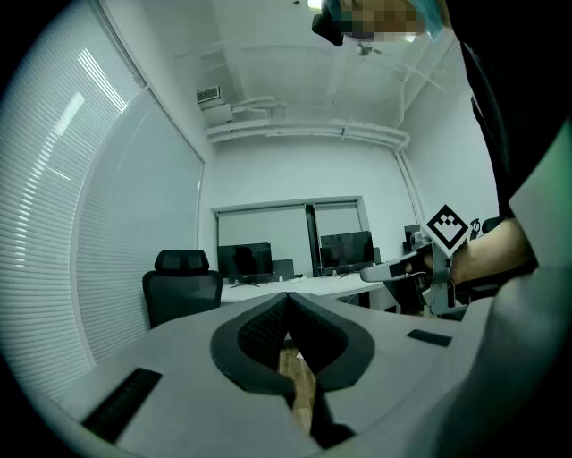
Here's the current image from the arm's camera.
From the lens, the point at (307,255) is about 1.862m away.
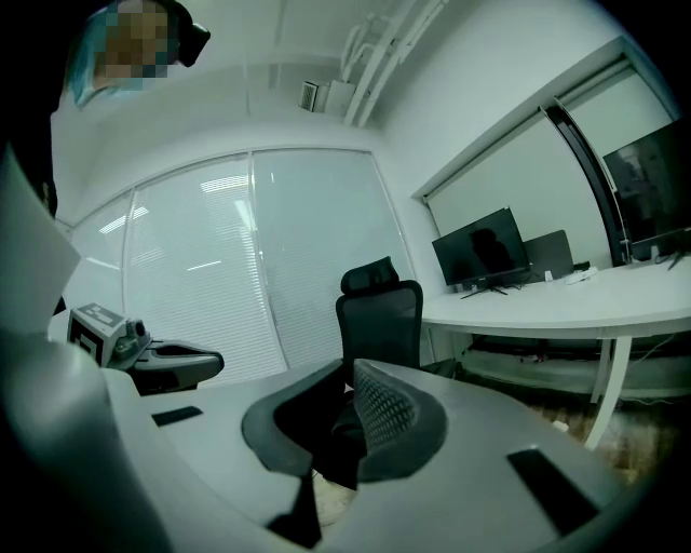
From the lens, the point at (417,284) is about 0.740m away.
